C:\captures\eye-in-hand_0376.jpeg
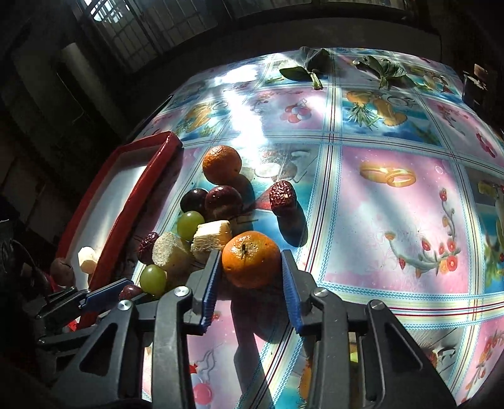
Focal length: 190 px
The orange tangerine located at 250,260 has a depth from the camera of 99 millimetres.
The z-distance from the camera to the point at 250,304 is 115 millimetres.
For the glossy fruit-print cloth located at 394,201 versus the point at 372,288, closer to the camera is the point at 372,288.
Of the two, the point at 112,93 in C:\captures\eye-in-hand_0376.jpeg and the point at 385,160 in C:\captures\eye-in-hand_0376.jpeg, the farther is the point at 112,93 in C:\captures\eye-in-hand_0376.jpeg.
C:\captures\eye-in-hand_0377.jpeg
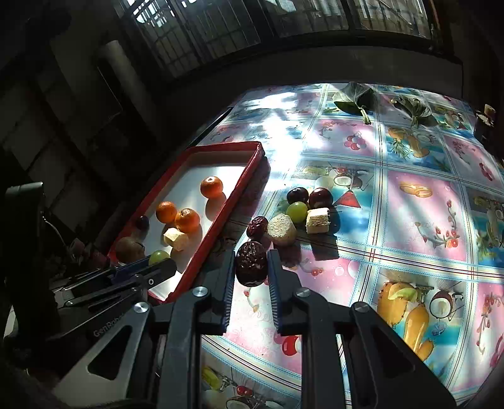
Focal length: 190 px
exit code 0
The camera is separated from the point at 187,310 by 66 millimetres.
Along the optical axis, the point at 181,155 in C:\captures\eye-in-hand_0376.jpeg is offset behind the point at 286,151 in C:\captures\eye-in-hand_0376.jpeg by 66 millimetres.
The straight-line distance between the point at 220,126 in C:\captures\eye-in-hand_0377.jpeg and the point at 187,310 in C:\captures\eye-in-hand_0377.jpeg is 527 millimetres.
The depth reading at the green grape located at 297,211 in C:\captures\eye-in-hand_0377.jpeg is 212 millimetres.
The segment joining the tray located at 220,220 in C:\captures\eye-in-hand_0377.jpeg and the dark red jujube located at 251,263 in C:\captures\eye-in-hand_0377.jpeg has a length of 137 millimetres.
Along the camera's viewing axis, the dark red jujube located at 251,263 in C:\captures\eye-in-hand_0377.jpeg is 112 millimetres out.
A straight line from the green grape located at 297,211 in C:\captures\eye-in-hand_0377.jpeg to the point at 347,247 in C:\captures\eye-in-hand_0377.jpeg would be 68 millimetres long.
